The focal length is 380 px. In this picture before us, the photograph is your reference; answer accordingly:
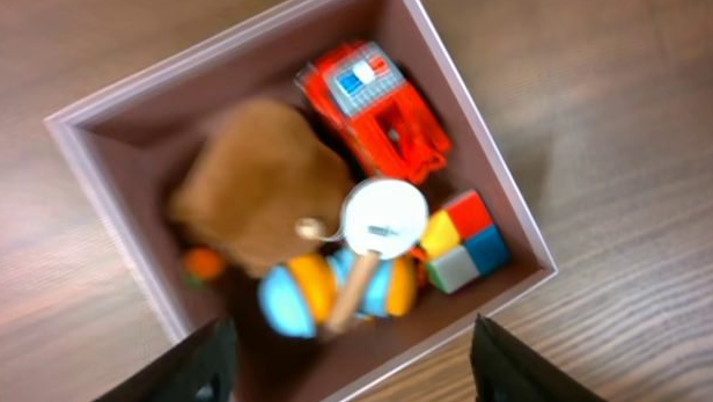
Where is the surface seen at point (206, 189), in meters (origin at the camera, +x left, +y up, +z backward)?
(0.082, 0.006, -0.205)

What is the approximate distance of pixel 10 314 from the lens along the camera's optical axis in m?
0.257

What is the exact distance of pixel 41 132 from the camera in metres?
0.261

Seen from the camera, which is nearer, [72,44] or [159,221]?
[159,221]

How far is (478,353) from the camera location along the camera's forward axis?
0.299 ft

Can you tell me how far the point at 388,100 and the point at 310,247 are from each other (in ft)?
0.314

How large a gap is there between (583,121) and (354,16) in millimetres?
207

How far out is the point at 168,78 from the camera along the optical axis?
7.46 inches

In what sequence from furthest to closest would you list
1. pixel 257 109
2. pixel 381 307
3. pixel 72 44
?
pixel 72 44 → pixel 381 307 → pixel 257 109

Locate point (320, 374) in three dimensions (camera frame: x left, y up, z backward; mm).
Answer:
(23, -107, -231)

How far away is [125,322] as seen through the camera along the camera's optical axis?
265 mm

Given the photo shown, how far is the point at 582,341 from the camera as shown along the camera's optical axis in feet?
0.993

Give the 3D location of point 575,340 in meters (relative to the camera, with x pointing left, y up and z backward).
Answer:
(-0.178, -0.113, -0.302)

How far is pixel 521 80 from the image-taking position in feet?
0.985

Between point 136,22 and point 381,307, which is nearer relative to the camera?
point 381,307

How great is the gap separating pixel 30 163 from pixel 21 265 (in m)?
0.071

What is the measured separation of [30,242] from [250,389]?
0.187 metres

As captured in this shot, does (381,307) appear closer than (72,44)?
Yes

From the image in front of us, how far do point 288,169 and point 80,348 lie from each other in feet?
0.680

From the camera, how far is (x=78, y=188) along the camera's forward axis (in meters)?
0.263

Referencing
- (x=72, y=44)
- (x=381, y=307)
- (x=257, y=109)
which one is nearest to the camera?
(x=257, y=109)

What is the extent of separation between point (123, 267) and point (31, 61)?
0.157 m

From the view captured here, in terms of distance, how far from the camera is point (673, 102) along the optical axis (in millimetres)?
315
